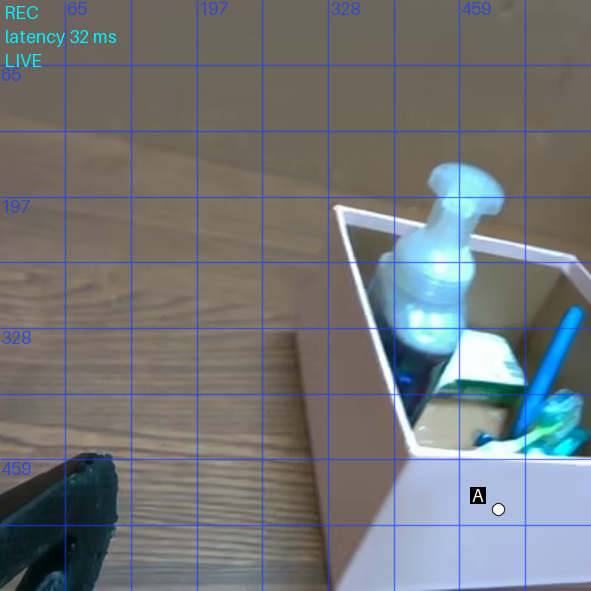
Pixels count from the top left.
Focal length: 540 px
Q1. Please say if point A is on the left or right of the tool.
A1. right

